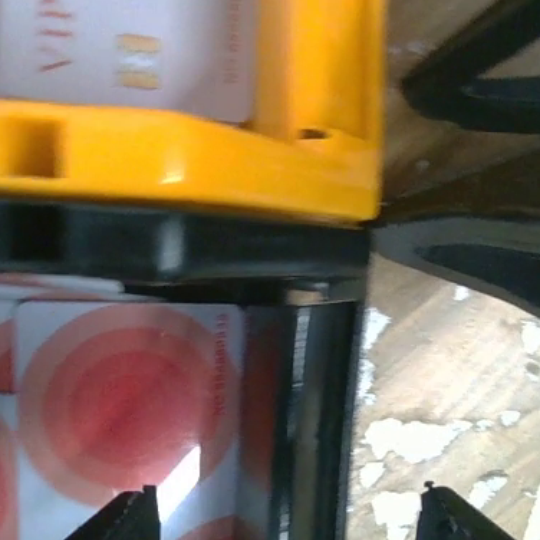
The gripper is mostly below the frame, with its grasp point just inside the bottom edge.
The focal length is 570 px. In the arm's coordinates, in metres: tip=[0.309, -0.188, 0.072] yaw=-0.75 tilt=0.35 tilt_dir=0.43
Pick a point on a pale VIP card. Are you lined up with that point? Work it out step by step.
Pale VIP card: pixel (88, 36)
Going straight down, the gripper lands at: (273, 482)
Error right in the picture ≈ -0.035 m
Error up in the picture ≈ 0.093 m
Picture right, in the arm's axes = (cos(yaw), sin(yaw)) = (cos(-0.75), sin(-0.75)) = (0.732, -0.682)
Picture up, in the arm's axes = (-sin(yaw), cos(yaw)) = (0.682, 0.732)
Move = error right × picture right + error up × picture up = -0.035 × (0.732, -0.682) + 0.093 × (0.682, 0.732) = (0.038, 0.092) m
Goal = tip + move = (0.309, -0.188) + (0.038, 0.092) = (0.347, -0.096) m
Distance to move = √(0.038² + 0.092²) = 0.100 m
Lined up (within 0.02 m)? 0.100 ≥ 0.02, so no
